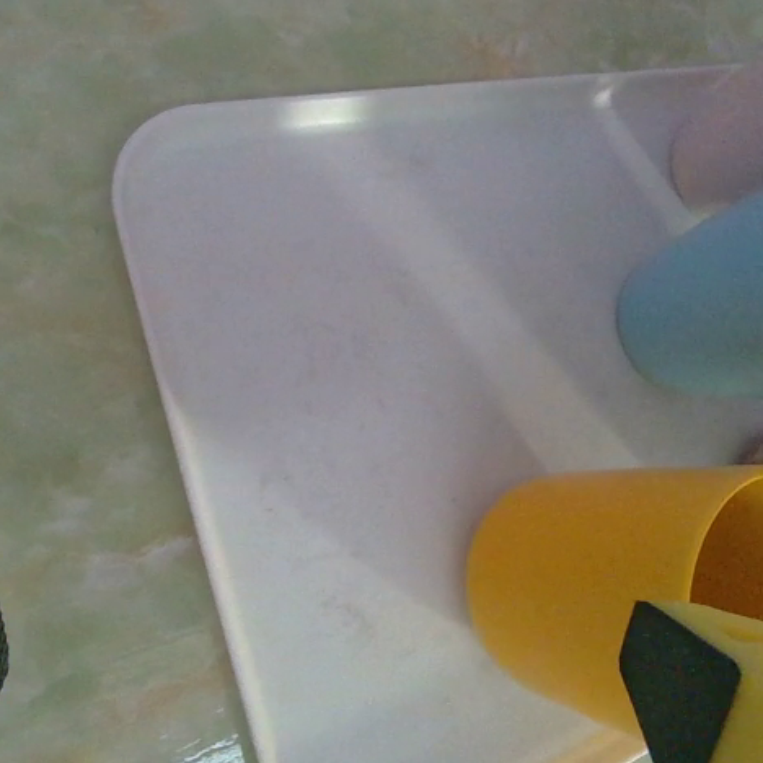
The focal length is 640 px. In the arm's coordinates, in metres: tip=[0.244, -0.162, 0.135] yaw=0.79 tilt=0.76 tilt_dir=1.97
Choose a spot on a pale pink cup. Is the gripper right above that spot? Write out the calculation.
Pale pink cup: at (760, 114)
Going straight down, the gripper lands at: (185, 543)
Gap right in the image ≈ 0.214 m
Gap up in the image ≈ 0.170 m
Image right, in the arm's axes = (cos(yaw), sin(yaw)) = (cos(0.79), sin(0.79)) = (0.704, 0.710)
Image up, in the arm's axes = (-sin(yaw), cos(yaw)) = (-0.710, 0.704)
Move = gap right × image right + gap up × image up = 0.214 × (0.704, 0.710) + 0.170 × (-0.710, 0.704) = (0.030, 0.272) m
Target = tip + move = (0.244, -0.162) + (0.030, 0.272) = (0.274, 0.110) m
Distance to move = √(0.030² + 0.272²) = 0.274 m
Lined up (within 0.02 m)? 0.274 ≥ 0.02, so no
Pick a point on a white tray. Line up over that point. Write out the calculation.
White tray: at (320, 326)
Going straight down, the gripper lands at: (185, 543)
Gap right in the image ≈ 0.045 m
Gap up in the image ≈ 0.077 m
Image right, in the arm's axes = (cos(yaw), sin(yaw)) = (cos(0.79), sin(0.79)) = (0.704, 0.710)
Image up, in the arm's axes = (-sin(yaw), cos(yaw)) = (-0.710, 0.704)
Move = gap right × image right + gap up × image up = 0.045 × (0.704, 0.710) + 0.077 × (-0.710, 0.704) = (-0.023, 0.086) m
Target = tip + move = (0.244, -0.162) + (-0.023, 0.086) = (0.221, -0.076) m
Distance to move = √((-0.023)² + 0.086²) = 0.089 m
Lined up to begin with (within 0.02 m)? 0.089 ≥ 0.02, so no
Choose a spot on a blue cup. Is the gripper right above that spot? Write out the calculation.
Blue cup: at (736, 294)
Going straight down, the gripper lands at: (185, 543)
Gap right in the image ≈ 0.176 m
Gap up in the image ≈ 0.088 m
Image right, in the arm's axes = (cos(yaw), sin(yaw)) = (cos(0.79), sin(0.79)) = (0.704, 0.710)
Image up, in the arm's axes = (-sin(yaw), cos(yaw)) = (-0.710, 0.704)
Move = gap right × image right + gap up × image up = 0.176 × (0.704, 0.710) + 0.088 × (-0.710, 0.704) = (0.061, 0.187) m
Target = tip + move = (0.244, -0.162) + (0.061, 0.187) = (0.305, 0.025) m
Distance to move = √(0.061² + 0.187²) = 0.197 m
Lined up (within 0.02 m)? 0.197 ≥ 0.02, so no
